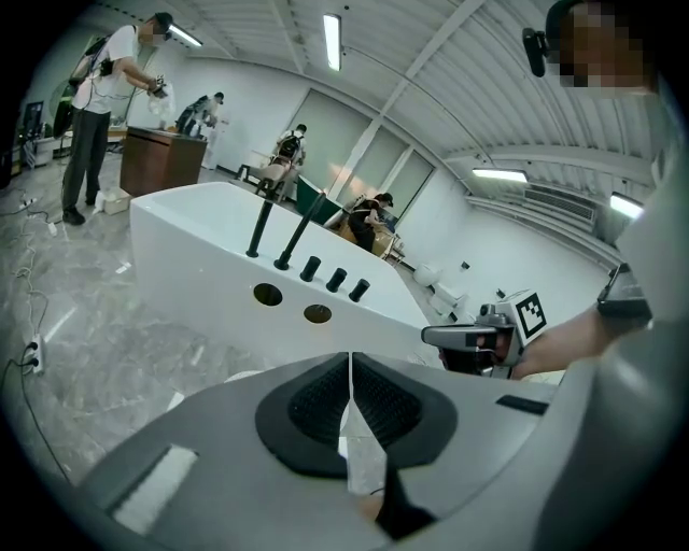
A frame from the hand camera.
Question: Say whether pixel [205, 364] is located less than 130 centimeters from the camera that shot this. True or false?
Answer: true

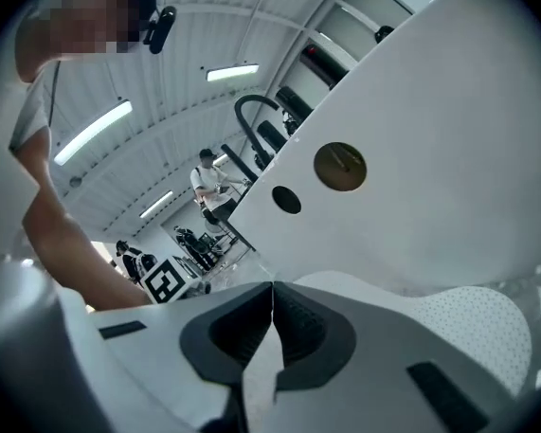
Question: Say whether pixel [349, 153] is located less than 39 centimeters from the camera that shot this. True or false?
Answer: true

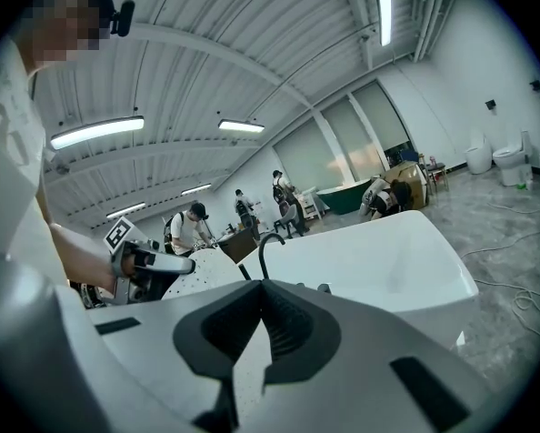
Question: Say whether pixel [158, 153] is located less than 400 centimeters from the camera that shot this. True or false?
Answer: true

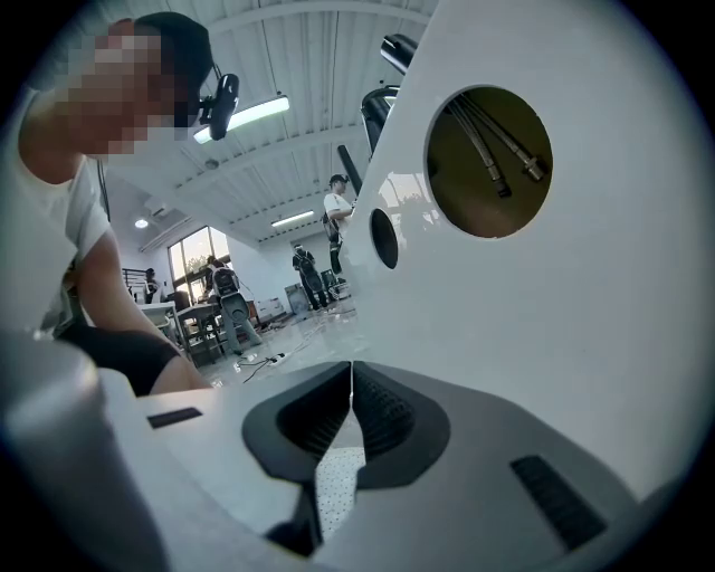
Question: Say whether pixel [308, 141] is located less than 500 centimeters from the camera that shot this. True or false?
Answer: true

